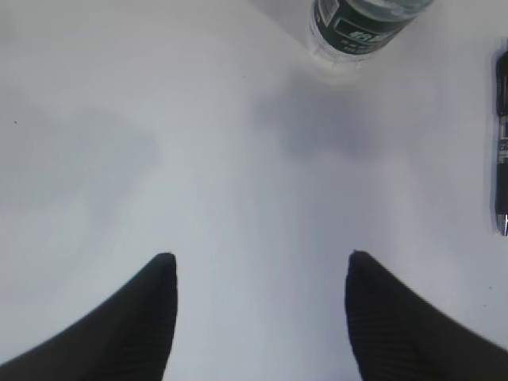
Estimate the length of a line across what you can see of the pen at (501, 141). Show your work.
Physical size ≈ 12.8 cm
Edges: (501, 55), (501, 233)
Apparent size = 233 − 55 = 178 px
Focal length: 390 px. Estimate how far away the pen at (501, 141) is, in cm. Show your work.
Distance from the camera = focal length × physical size ÷ apparent size = 390 × 12.8 ÷ 178 = 28.0 cm
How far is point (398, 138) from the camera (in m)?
0.280
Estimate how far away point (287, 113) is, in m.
0.276
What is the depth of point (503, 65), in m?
0.281
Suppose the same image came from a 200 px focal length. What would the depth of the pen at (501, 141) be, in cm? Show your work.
Distance from the camera = focal length × physical size ÷ apparent size = 200 × 12.8 ÷ 178 = 14.4 cm
